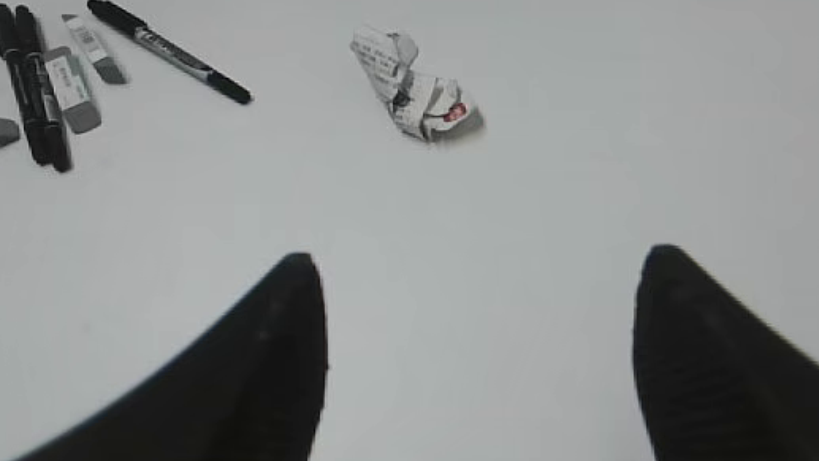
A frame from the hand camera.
In this wrist-cam shot, is the paper near [411, 87] on the left or the right side of the fingers?
left
If the end effector travels 580 mm straight along where it's pointed, does it stop short of the paper near [411, 87]?
no
